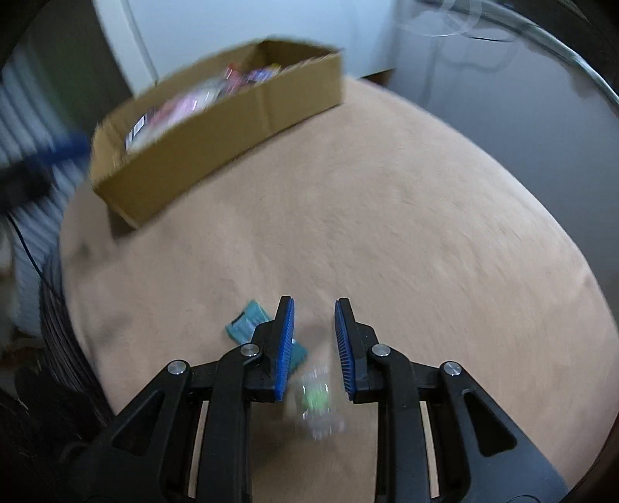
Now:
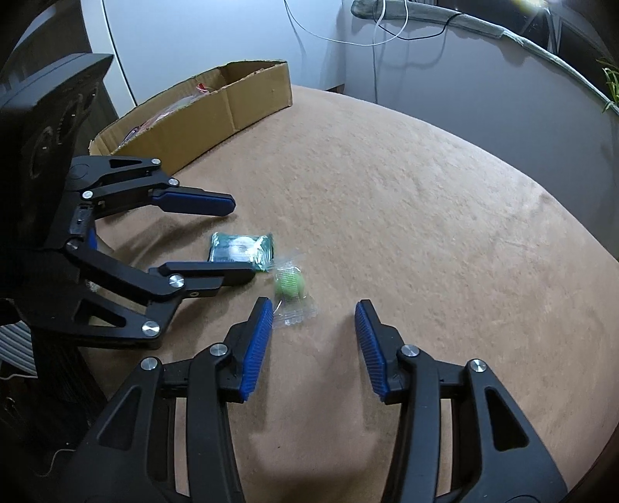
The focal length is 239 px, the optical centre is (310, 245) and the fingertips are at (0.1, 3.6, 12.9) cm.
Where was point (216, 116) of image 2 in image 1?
[248, 119]
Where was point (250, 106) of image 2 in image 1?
[292, 106]
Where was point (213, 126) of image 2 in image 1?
[244, 130]
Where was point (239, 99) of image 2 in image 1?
[279, 97]
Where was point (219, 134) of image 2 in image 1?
[250, 139]
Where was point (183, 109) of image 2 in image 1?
[208, 110]
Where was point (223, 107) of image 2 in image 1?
[258, 107]
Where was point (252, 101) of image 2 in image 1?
[295, 99]
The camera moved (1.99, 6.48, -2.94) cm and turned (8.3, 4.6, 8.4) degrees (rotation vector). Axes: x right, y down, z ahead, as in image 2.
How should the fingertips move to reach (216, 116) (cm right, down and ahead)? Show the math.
Match in image 1: (248, 119)
Lens distortion: too large to triangulate
Depth by eye ≈ 20.5 cm
Right of the camera ≈ -9.7 cm
Down from the camera ≈ -13.2 cm
Offset = (right, down, depth) - fingertips = (-9.7, -13.2, 20.5) - (0.1, 3.6, 12.9) = (-9.8, -16.8, 7.6) cm
Between the fingers? no
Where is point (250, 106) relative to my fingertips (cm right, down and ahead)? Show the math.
Match in image 1: (292, 106)
Lens distortion: too large to triangulate
Depth by eye ≈ 23.2 cm
Right of the camera ≈ -6.8 cm
Down from the camera ≈ -15.7 cm
Offset = (right, down, depth) - fingertips = (-6.8, -15.7, 23.2) - (0.1, 3.6, 12.9) = (-6.9, -19.3, 10.3) cm
Between the fingers? no
